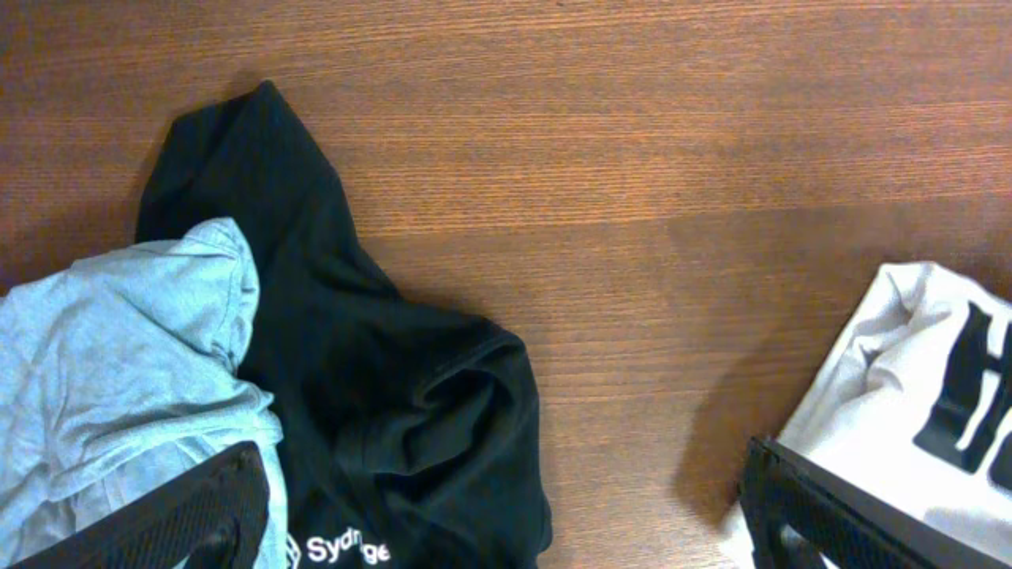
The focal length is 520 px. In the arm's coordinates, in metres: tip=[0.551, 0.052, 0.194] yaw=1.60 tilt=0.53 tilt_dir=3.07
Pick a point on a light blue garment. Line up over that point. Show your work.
Light blue garment: pixel (128, 403)
Going straight down, the gripper lands at: (484, 374)
Gap right in the image ≈ -0.167 m
Gap up in the image ≈ -0.014 m
Image right, in the arm's axes = (cos(yaw), sin(yaw)) = (cos(1.60), sin(1.60)) = (-0.029, 1.000)
Image up, in the arm's axes = (-sin(yaw), cos(yaw)) = (-1.000, -0.029)
Move = gap right × image right + gap up × image up = -0.167 × (-0.029, 1.000) + (-0.014) × (-1.000, -0.029) = (0.019, -0.167) m
Goal = tip + move = (0.551, 0.052) + (0.019, -0.167) = (0.570, -0.115) m
Length of the move = √(0.019² + (-0.167)²) = 0.168 m
Lined up already (within 0.02 m)? 0.168 ≥ 0.02, so no
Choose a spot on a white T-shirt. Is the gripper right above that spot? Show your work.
White T-shirt: pixel (902, 424)
Going straight down, the gripper lands at: (484, 374)
Gap right in the image ≈ 0.240 m
Gap up in the image ≈ -0.030 m
Image right, in the arm's axes = (cos(yaw), sin(yaw)) = (cos(1.60), sin(1.60)) = (-0.029, 1.000)
Image up, in the arm's axes = (-sin(yaw), cos(yaw)) = (-1.000, -0.029)
Move = gap right × image right + gap up × image up = 0.240 × (-0.029, 1.000) + (-0.030) × (-1.000, -0.029) = (0.023, 0.241) m
Goal = tip + move = (0.551, 0.052) + (0.023, 0.241) = (0.574, 0.293) m
Length of the move = √(0.023² + 0.241²) = 0.242 m
Lined up (within 0.02 m)? 0.242 ≥ 0.02, so no
